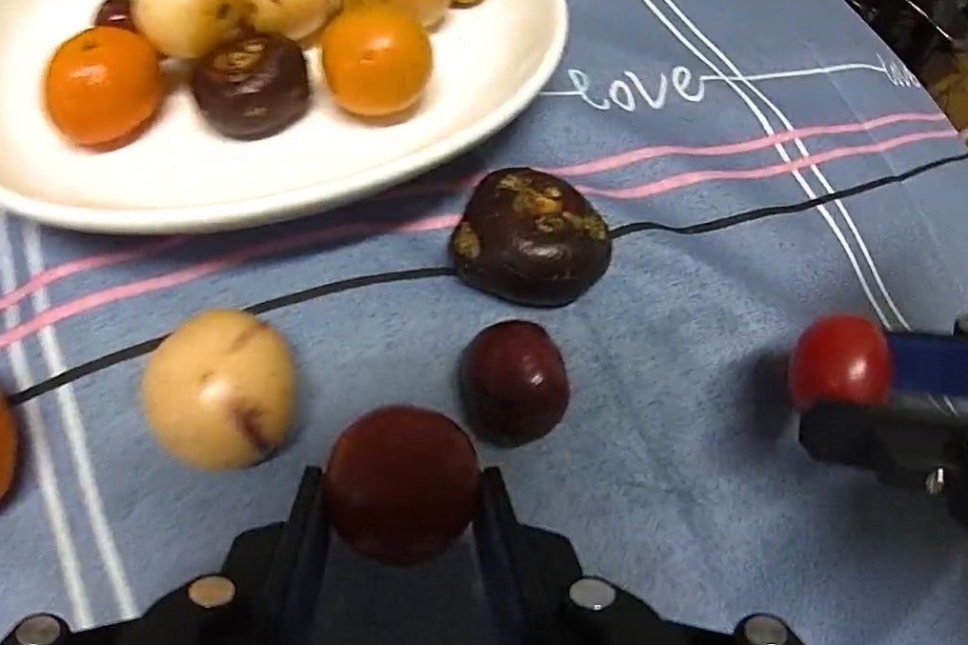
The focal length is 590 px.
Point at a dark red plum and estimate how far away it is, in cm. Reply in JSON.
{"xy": [401, 483], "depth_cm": 10.4}
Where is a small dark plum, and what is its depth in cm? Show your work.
Position in the image: (514, 382)
Edge pixels: (492, 325), (532, 442)
Apparent span = sqrt((532 - 492)^2 + (442 - 325)^2) = 124 px
Real span ≈ 3.2 cm
Depth = focal length * real span / apparent span = 590 * 3.2 / 124 = 15.2 cm
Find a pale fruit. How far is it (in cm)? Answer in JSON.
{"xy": [218, 387], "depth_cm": 13.0}
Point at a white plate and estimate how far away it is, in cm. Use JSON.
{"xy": [494, 109], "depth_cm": 16.0}
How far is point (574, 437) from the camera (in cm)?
15.8
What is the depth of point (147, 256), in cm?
17.1
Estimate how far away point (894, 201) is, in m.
0.21
